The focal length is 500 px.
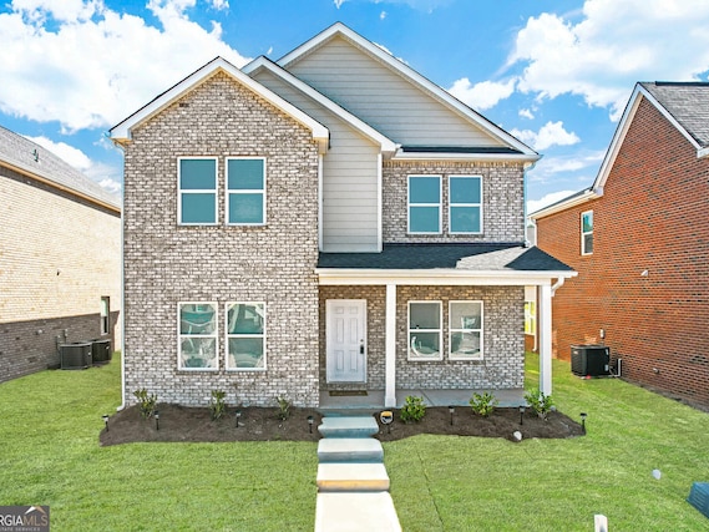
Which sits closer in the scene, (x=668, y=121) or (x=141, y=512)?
(x=141, y=512)

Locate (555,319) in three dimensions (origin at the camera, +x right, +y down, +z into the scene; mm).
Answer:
(7909, 2112, 19292)

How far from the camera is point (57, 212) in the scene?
1699cm

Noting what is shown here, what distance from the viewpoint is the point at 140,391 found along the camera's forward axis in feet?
33.4

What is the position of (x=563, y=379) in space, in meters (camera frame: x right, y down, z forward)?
(6.10, 3.30, 14.26)

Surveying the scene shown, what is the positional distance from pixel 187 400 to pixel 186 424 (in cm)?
120

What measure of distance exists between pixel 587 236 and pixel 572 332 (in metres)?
3.53

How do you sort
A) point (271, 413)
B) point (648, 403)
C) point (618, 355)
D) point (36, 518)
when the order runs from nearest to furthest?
1. point (36, 518)
2. point (271, 413)
3. point (648, 403)
4. point (618, 355)

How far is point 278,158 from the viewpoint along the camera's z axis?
10348mm

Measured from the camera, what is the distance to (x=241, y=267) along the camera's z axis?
10386 millimetres

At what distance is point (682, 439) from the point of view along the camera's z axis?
8.84 meters

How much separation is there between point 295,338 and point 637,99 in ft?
39.0

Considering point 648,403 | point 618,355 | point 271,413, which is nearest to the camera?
point 271,413

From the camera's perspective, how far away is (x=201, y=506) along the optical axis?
623 centimetres

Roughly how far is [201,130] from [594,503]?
954 centimetres

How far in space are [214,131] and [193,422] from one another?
19.1 ft

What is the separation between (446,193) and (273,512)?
8.94 meters

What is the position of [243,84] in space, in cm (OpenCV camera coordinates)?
(-228, -374, 1026)

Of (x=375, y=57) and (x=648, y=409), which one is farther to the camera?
(x=375, y=57)

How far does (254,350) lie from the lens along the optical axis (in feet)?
34.2

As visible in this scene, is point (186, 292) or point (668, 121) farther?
point (668, 121)

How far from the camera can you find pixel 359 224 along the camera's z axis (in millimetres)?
11978

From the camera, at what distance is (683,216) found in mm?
12124
